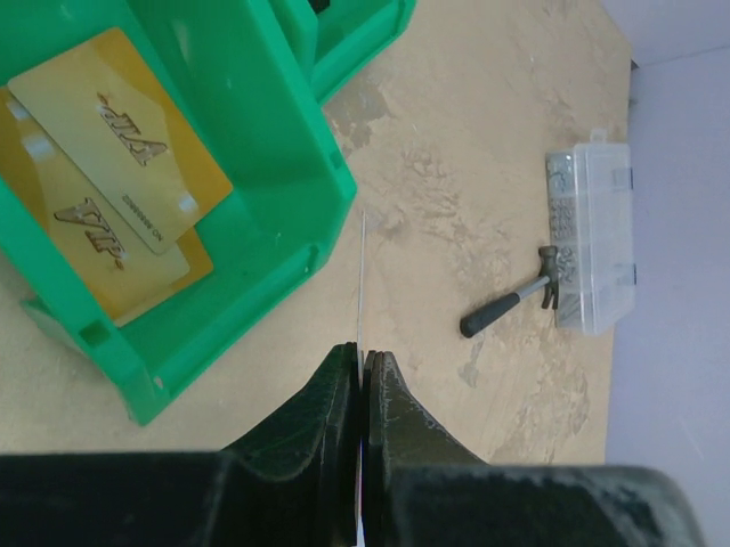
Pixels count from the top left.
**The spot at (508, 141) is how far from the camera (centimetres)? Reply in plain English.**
Looking through the camera, the spot at (508, 141) is about 45.5 cm away.

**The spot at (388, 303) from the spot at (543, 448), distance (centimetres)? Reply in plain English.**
The vector from the spot at (388, 303) to the spot at (543, 448) has a length of 30.5 cm.

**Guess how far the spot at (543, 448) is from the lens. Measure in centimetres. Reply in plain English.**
Looking through the camera, the spot at (543, 448) is about 52.7 cm away.

